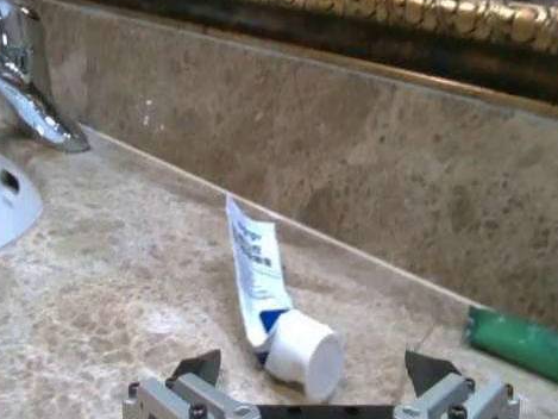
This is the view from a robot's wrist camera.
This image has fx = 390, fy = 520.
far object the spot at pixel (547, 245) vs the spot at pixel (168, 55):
The spot at pixel (168, 55)
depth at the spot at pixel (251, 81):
40.4 centimeters
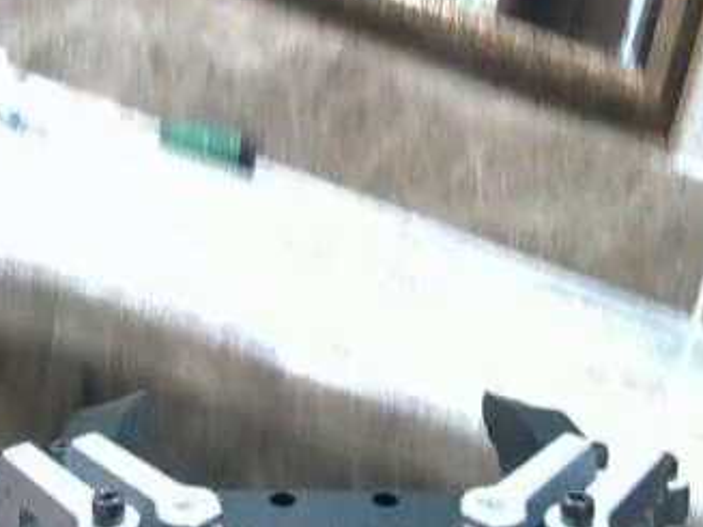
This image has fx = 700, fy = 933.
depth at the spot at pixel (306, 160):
73.5 centimeters
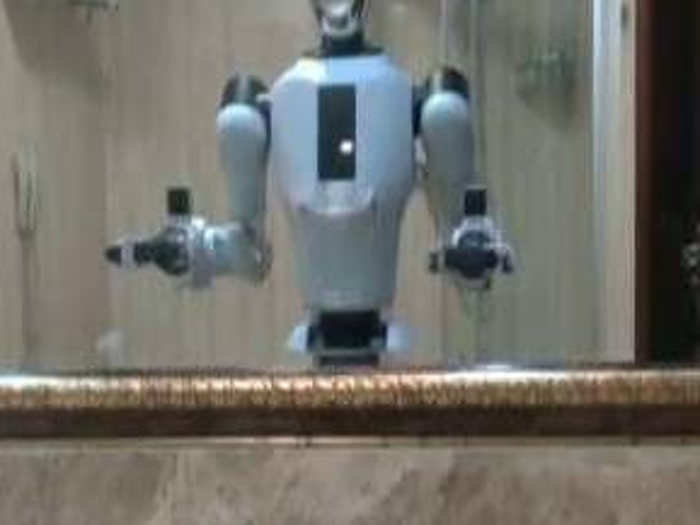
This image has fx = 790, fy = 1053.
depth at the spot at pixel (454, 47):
226.4 centimeters
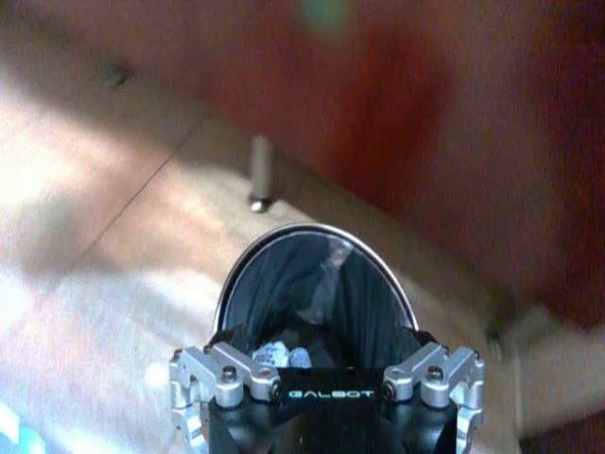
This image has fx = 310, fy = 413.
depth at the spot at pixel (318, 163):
58.2 centimeters
